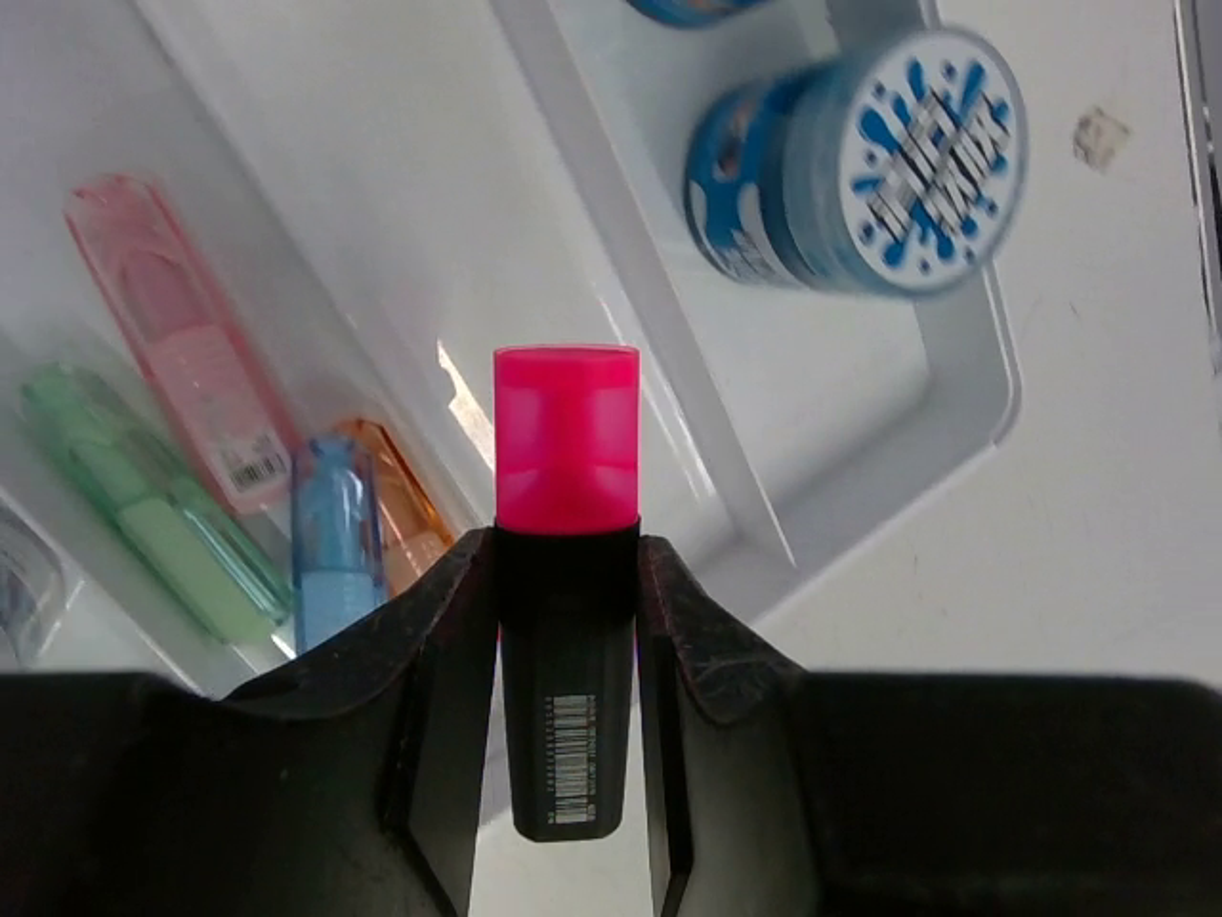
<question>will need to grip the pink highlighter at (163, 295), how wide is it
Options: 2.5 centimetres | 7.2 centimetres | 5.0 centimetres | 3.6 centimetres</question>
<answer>2.5 centimetres</answer>
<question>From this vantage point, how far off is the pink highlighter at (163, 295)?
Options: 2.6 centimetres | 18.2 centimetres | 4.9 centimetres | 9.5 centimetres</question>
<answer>18.2 centimetres</answer>
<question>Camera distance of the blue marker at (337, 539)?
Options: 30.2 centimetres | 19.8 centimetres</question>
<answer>19.8 centimetres</answer>
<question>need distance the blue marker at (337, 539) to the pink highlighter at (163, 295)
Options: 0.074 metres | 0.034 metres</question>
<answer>0.074 metres</answer>
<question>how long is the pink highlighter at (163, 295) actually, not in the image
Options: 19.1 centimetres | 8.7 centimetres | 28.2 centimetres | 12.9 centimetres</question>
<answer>8.7 centimetres</answer>
